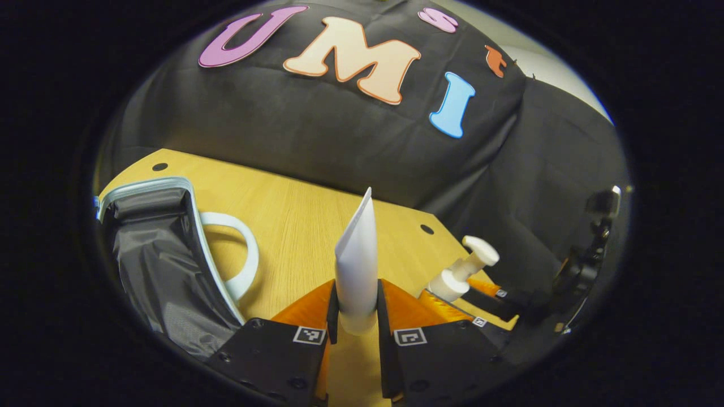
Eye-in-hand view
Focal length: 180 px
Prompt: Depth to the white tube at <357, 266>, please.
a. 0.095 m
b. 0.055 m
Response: a

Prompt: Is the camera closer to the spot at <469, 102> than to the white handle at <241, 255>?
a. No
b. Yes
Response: a

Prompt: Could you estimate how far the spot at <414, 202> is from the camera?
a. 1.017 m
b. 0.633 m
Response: b

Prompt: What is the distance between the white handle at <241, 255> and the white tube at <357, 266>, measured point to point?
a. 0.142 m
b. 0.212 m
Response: b

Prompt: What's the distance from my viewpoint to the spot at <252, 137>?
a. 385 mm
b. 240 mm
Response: a

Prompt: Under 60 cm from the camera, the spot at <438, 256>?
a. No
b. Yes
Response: b

